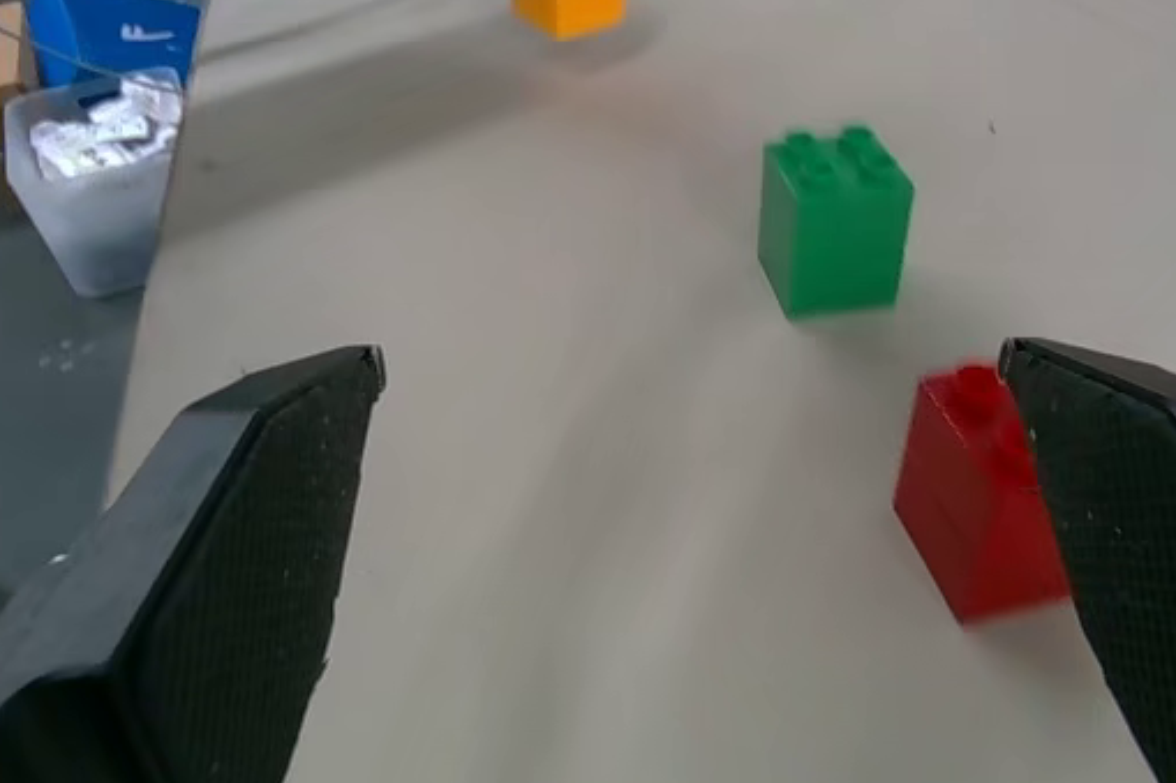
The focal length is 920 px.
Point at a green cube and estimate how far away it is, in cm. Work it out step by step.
Position in the image: (835, 195)
Edges: (836, 137), (836, 310)
Apparent span = 310 - 137 = 173 px
True span ≈ 4.6 cm
Depth = focal length × true span / apparent span = 920 × 4.6 / 173 = 24.5 cm
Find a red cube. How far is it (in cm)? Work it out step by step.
Position in the image: (969, 502)
Edges: (931, 375), (1001, 610)
Apparent span = √((1001 - 931)² + (610 - 375)²) = 245 px
True span ≈ 4.6 cm
Depth = focal length × true span / apparent span = 920 × 4.6 / 245 = 17.3 cm
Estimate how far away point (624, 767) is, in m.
0.152
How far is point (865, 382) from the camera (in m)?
0.226
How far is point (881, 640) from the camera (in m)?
0.170
